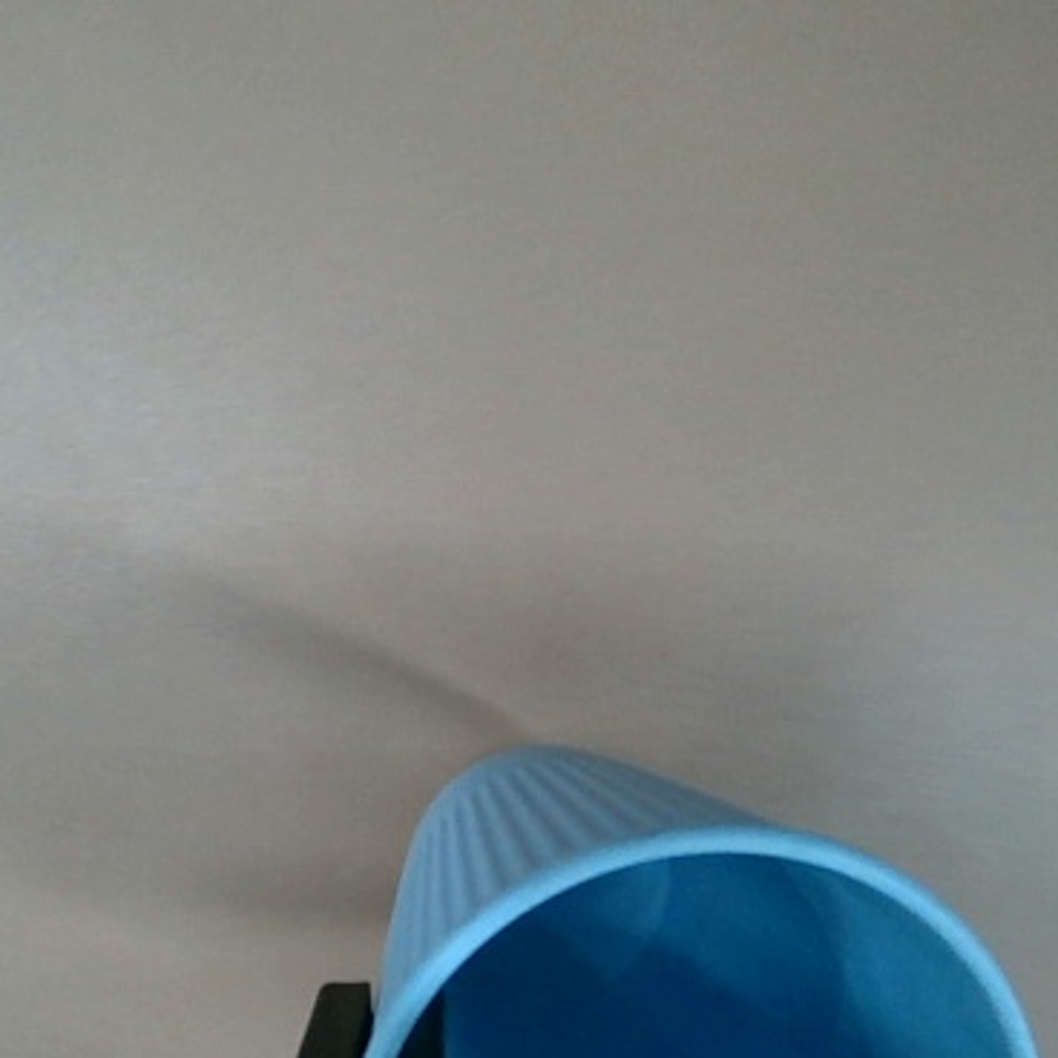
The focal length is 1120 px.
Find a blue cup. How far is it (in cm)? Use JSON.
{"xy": [671, 964], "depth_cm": 22.2}
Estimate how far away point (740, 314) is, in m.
0.250
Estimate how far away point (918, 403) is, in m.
0.255
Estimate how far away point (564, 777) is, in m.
0.191
